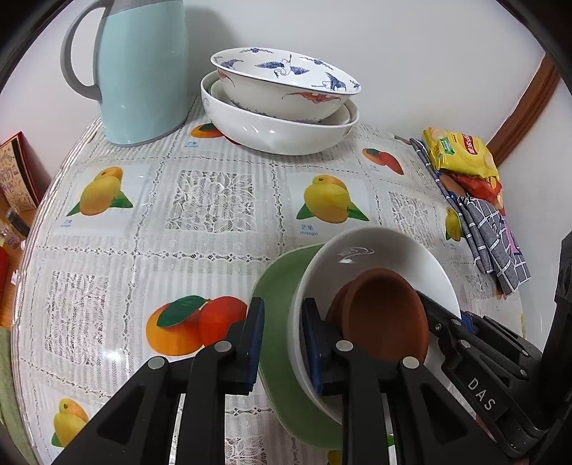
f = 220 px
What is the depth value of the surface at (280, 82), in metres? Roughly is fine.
0.15m.
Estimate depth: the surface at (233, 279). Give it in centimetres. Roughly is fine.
17cm.
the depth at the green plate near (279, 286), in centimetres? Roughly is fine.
13cm.
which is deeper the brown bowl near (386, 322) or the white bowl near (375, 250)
The white bowl.
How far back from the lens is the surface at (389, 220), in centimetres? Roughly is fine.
24cm.
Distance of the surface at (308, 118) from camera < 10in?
Yes.
